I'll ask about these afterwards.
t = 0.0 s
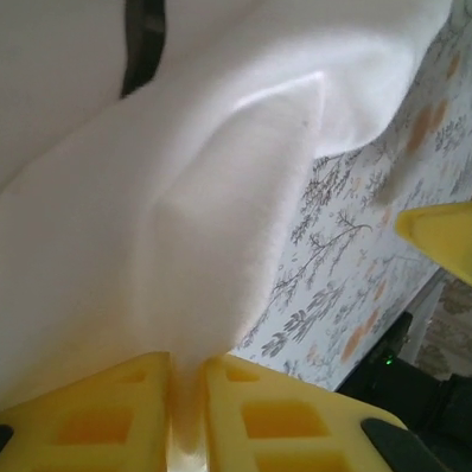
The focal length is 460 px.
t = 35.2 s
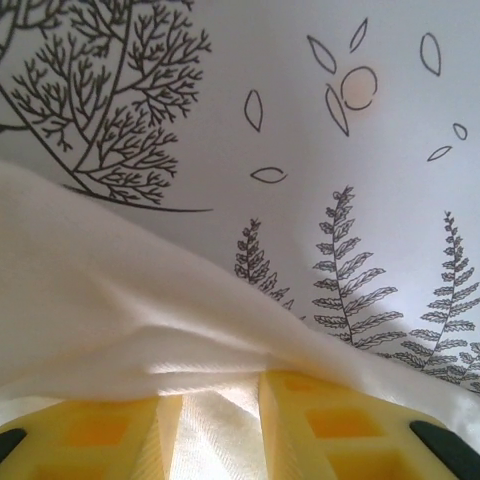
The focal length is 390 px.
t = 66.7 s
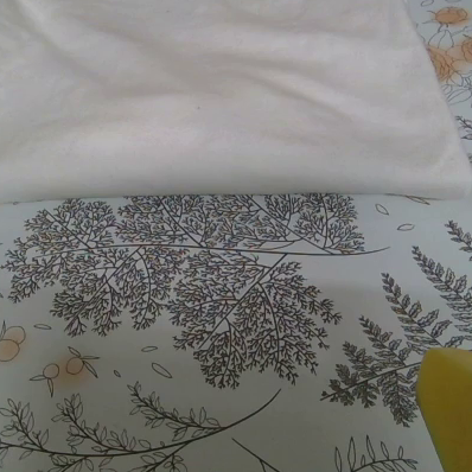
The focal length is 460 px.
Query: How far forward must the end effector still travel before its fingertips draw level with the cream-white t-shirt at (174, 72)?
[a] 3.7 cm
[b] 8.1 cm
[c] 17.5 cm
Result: c
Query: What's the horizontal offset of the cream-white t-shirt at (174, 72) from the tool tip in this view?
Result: 0.4 cm left
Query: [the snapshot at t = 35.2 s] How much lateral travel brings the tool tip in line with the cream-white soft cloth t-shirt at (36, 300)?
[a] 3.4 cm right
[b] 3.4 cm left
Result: b
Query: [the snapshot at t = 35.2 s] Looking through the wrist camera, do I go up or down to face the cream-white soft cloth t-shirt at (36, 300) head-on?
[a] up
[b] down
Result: a
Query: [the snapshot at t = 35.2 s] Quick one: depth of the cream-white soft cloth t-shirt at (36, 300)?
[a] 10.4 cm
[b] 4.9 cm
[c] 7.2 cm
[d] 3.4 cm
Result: c
